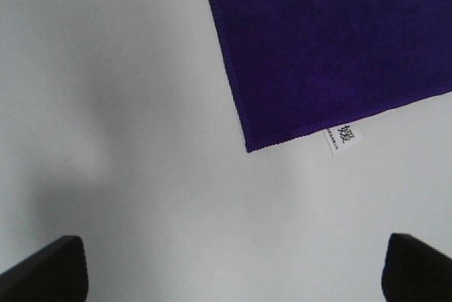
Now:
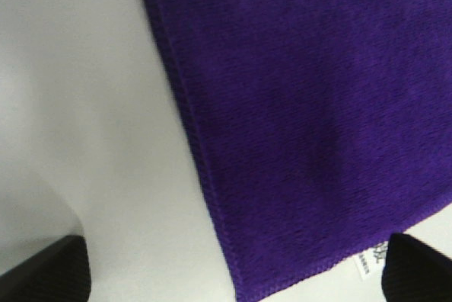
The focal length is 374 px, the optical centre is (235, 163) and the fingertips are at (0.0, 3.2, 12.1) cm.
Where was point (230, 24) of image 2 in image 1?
out of view
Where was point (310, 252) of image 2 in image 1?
[294, 120]
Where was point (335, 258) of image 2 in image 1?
[311, 127]
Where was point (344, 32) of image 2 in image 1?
out of view
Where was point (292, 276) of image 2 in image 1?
[283, 135]
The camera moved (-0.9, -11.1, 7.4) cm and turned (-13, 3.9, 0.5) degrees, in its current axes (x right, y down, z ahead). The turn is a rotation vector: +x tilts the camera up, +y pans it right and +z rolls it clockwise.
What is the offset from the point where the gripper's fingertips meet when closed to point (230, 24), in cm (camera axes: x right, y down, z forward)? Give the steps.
Match in image 1: out of view, so can't triangulate
Depth by eye ≈ 11.7 cm
Right of the camera = (x - centre x) * depth / focal length = (230 - 235) * 11.7 / 374 = -0.2 cm
Down from the camera = (y - centre y) * depth / focal length = (24 - 163) * 11.7 / 374 = -4.3 cm
From the fingertips = (right, down, depth) - fingertips = (-0.2, -4.3, 11.7) - (0.0, 3.2, 12.1) = (-0.2, -7.5, -0.4) cm
Would closing now pinch that exact spot? no
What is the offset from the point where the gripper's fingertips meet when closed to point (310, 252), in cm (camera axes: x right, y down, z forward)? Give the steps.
Match in image 1: (294, 120)
Lens distortion: small
With the camera's turn undone = (294, 120) rotated by (13, -3.9, -0.5) degrees = (270, 30)
Disparity in y = 30 - 252 = -222 px
Pixels from centre = 30 - 163 = -133 px
Depth = (focal length * move down - pixels from centre * move ahead) / disparity = (374 * (-11.1) - (-133) * 7.4) / (-222) = (-4151.4 - (-984.2)) / (-222) = -3167.2 / (-222) = 14.3 cm
Right of the camera = (x - centre x) * depth / focal length = (310 - 235) * 14.3 / 374 = 2.9 cm
Down from the camera = (y - centre y) * depth / focal length = (252 - 163) * 14.3 / 374 = 3.4 cm
From the fingertips = (right, down, depth) - fingertips = (2.9, 3.4, 14.3) - (0.0, 3.2, 12.1) = (2.9, 0.2, 2.2) cm
Would closing now pinch that exact spot? no
